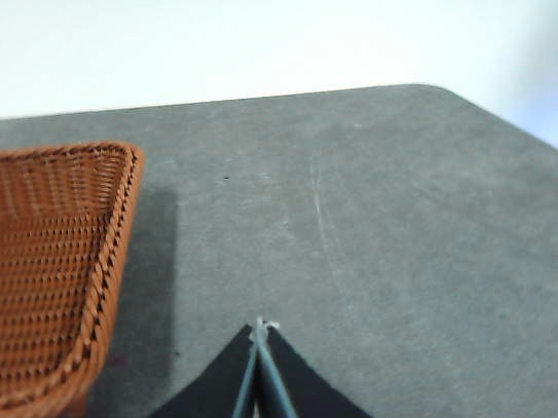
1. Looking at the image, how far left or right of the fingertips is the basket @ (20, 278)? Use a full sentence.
Lining my fingers up with the basket @ (20, 278) takes a sideways move of 17.7 centimetres left.
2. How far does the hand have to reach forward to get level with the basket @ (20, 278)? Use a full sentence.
The forward distance from the fingertips along the approach axis to the basket @ (20, 278) is 19.4 centimetres.
